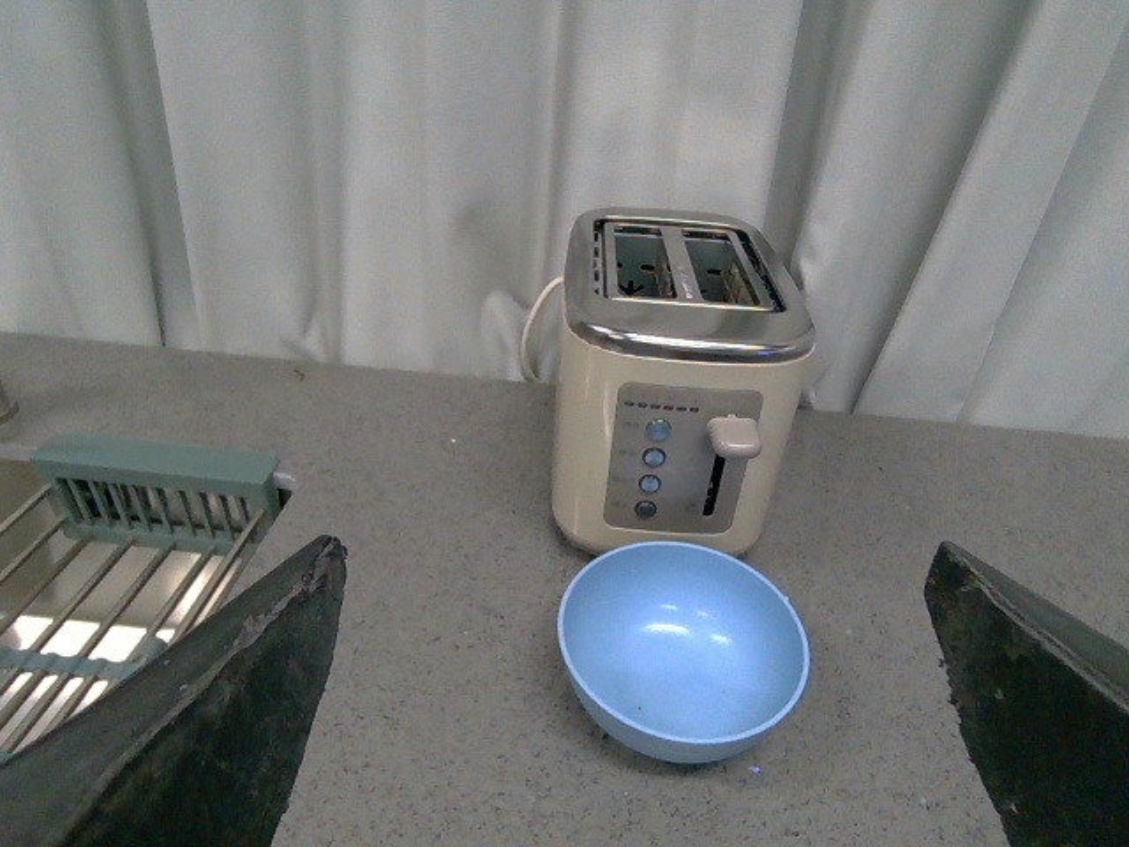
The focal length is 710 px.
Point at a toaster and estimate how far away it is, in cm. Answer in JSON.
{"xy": [688, 334], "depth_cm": 39.7}
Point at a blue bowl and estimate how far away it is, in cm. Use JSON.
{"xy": [683, 648], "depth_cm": 43.4}
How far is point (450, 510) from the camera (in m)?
0.53
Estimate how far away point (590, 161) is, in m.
0.57
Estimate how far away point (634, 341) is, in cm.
39.5
